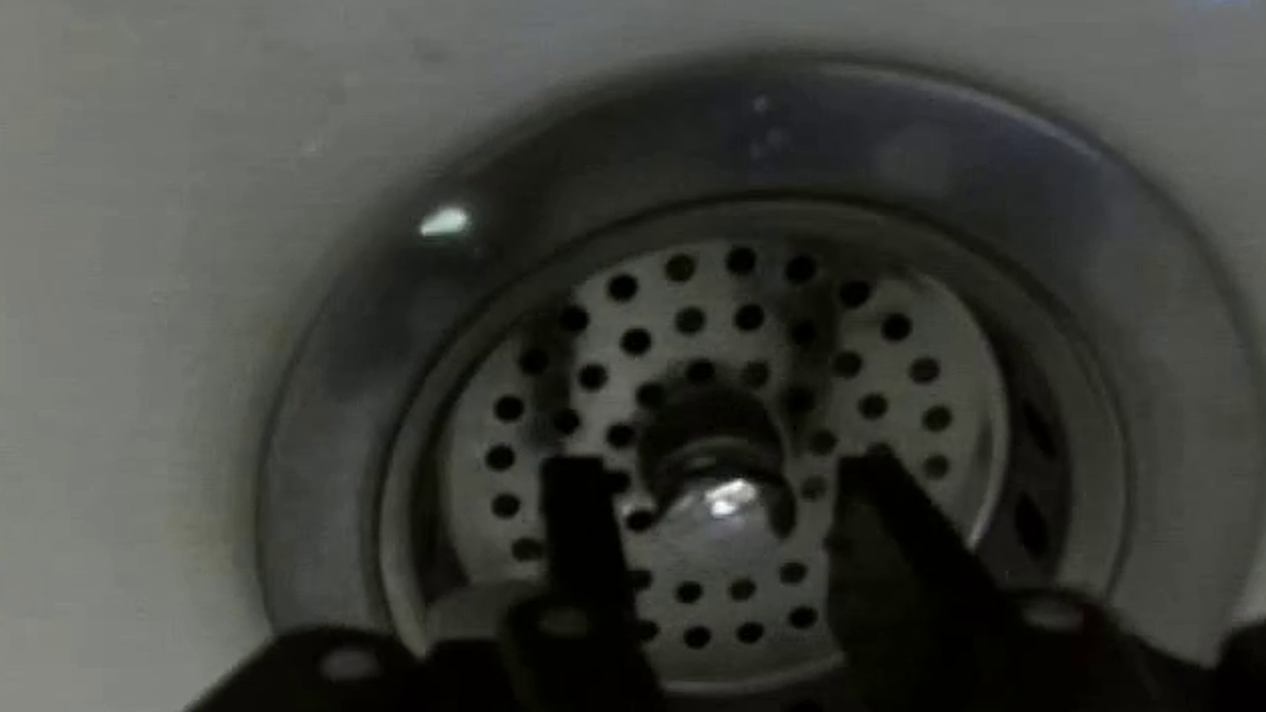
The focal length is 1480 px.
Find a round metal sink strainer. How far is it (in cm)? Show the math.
Position in the image: (785, 267)
Edges: (364, 254), (1235, 595)
Apparent size = √((1235 − 364)² + (595 − 254)²) = 935 px
Real size ≈ 10.8 cm
Depth = focal length × real size / apparent size = 1480 × 10.8 / 935 = 17.1 cm
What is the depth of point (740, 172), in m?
0.15
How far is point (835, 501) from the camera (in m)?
0.17
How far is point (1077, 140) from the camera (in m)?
0.14
